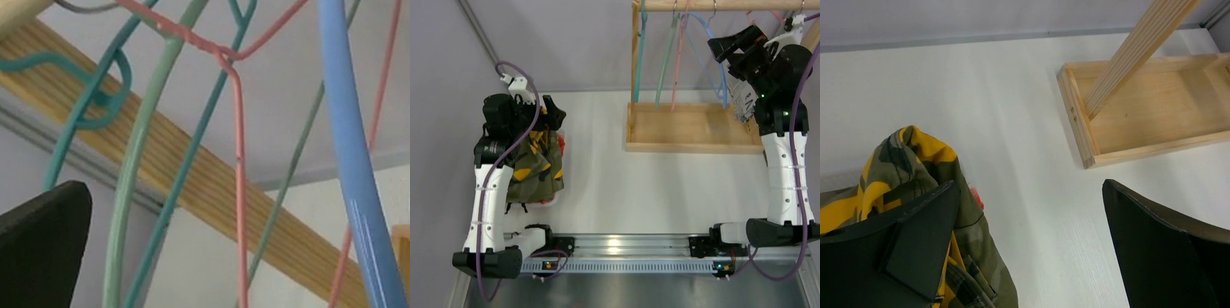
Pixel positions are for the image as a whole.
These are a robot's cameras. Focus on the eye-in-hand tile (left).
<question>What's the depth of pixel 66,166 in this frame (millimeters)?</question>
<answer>1061 mm.</answer>
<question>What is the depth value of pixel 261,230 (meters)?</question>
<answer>0.457 m.</answer>
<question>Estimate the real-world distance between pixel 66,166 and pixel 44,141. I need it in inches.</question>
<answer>2.7 in.</answer>
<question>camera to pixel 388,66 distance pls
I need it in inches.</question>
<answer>24.8 in.</answer>
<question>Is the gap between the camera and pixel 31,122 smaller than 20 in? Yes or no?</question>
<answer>No.</answer>
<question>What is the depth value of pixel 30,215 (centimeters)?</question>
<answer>11.9 cm.</answer>
